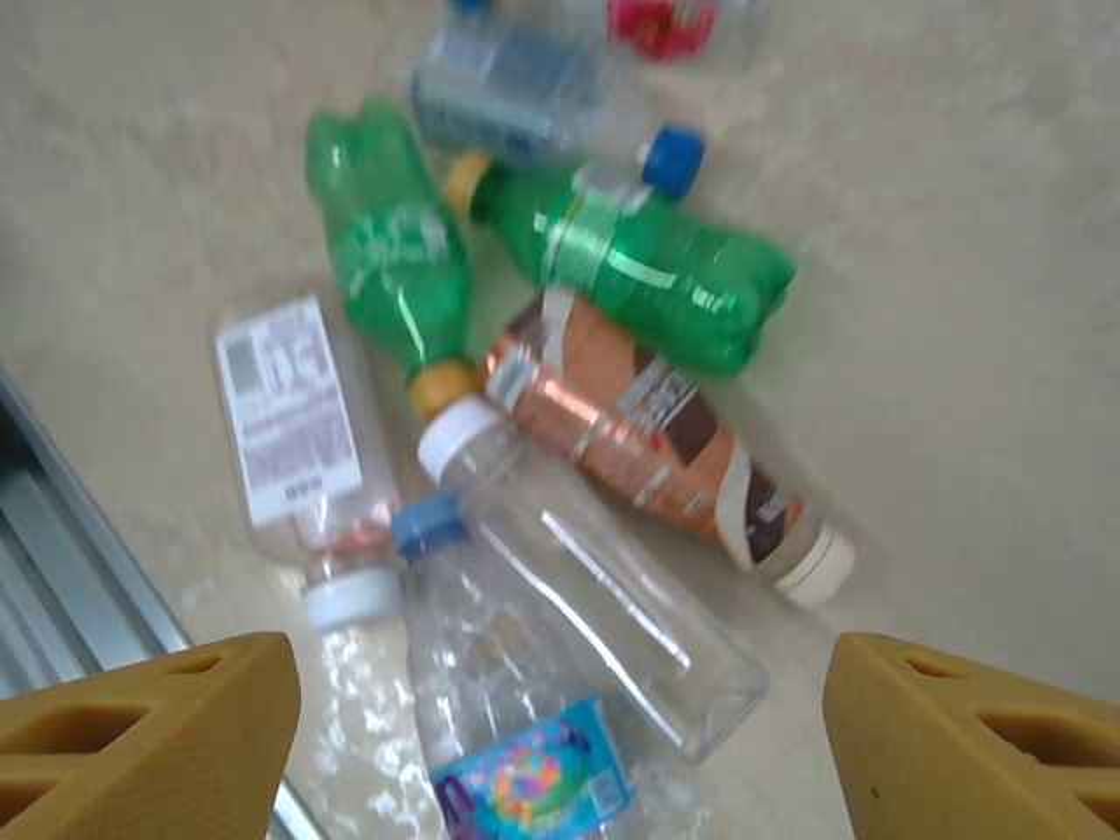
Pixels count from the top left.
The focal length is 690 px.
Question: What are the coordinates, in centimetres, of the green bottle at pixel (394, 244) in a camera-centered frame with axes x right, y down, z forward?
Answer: (-6.9, -7.3, 29.3)

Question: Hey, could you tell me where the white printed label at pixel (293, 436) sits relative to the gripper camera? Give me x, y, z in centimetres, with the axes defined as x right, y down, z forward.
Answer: (-11.4, 0.9, 29.7)

